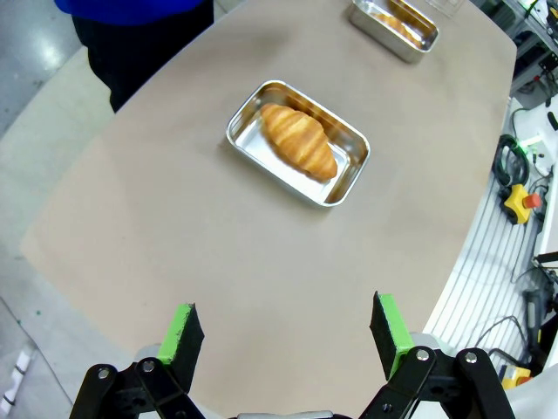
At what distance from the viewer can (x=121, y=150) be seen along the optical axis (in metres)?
0.431

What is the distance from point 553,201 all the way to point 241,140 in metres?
0.865

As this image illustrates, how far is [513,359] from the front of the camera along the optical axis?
1.967 feet

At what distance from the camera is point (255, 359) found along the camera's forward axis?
1.333ft

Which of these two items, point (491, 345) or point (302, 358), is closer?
point (302, 358)

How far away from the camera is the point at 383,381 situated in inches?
16.87

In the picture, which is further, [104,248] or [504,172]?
[504,172]

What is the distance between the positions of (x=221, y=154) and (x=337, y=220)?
19.7 cm

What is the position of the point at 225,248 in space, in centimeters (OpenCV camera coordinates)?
(-7.3, 4.6, 43.0)

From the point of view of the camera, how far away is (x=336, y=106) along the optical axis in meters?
0.507

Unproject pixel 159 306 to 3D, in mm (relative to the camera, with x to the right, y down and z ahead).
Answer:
(-163, 125, 399)

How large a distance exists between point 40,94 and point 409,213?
73.05 inches

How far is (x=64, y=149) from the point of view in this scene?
1.287 m

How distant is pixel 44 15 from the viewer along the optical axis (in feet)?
4.575

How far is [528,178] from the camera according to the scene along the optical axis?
748 mm

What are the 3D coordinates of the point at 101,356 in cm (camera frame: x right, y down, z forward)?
(-76.8, 61.5, 113.1)

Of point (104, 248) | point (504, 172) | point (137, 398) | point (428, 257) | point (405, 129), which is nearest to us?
point (137, 398)

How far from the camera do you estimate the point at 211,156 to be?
45.2 centimetres

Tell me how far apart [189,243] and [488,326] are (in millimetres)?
718

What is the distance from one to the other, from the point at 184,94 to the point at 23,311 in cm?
138.8

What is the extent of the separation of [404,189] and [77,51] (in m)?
1.857

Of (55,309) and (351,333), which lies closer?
(351,333)

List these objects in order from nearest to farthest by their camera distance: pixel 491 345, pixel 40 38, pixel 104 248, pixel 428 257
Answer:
pixel 104 248
pixel 428 257
pixel 491 345
pixel 40 38
